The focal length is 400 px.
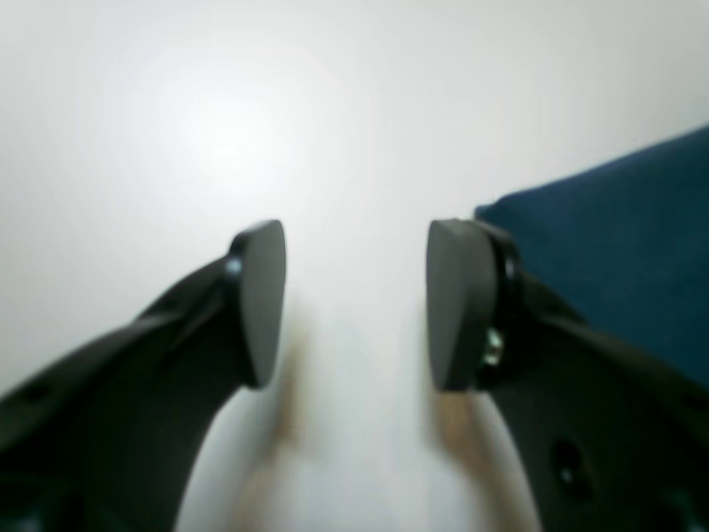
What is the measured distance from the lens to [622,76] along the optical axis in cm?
17.0

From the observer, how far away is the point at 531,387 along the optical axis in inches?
3.16

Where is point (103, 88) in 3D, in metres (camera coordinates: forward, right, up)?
(0.148, -0.092, 0.065)

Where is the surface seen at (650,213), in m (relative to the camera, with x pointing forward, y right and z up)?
(0.158, 0.119, 0.021)

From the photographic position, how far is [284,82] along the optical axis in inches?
6.10

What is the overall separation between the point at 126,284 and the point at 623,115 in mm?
205

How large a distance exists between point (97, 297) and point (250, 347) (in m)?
0.079

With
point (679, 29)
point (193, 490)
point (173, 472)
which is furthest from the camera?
point (679, 29)

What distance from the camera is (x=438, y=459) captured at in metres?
0.137

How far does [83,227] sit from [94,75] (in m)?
0.057

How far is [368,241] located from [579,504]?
101 millimetres

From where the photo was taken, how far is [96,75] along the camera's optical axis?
5.84 inches

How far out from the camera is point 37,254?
0.136m

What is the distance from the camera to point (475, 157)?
0.157 metres

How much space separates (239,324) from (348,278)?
6.5 centimetres

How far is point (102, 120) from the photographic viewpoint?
5.75 inches

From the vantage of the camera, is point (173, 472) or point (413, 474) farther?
point (413, 474)

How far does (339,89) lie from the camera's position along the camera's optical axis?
15.7cm

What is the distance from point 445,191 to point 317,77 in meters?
0.066

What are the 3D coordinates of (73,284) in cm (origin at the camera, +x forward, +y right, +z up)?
(13.6, -9.5, -0.6)

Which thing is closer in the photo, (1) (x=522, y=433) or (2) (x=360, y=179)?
(1) (x=522, y=433)

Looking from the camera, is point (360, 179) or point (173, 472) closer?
point (173, 472)

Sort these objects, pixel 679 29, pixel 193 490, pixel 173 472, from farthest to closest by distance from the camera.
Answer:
pixel 679 29 > pixel 193 490 > pixel 173 472
